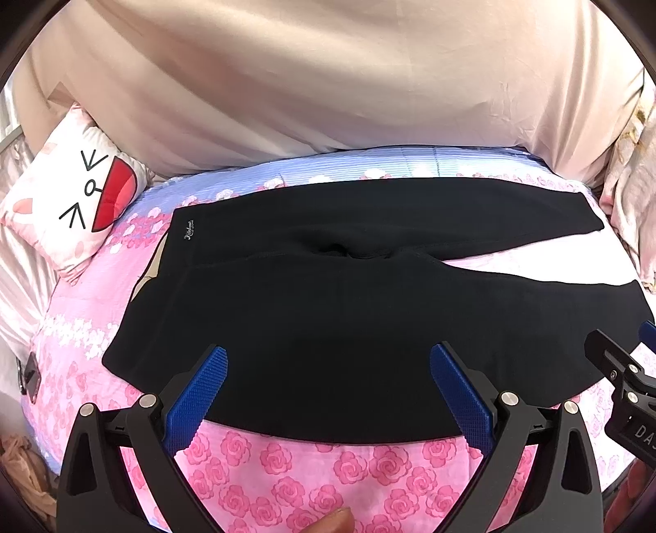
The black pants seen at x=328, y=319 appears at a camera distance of 26.8 cm.
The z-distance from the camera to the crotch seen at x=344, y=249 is 33.1 cm.
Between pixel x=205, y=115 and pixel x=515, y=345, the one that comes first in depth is pixel x=515, y=345.
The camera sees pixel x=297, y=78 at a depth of 31.9 cm.
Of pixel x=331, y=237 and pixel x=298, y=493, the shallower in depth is pixel x=298, y=493.
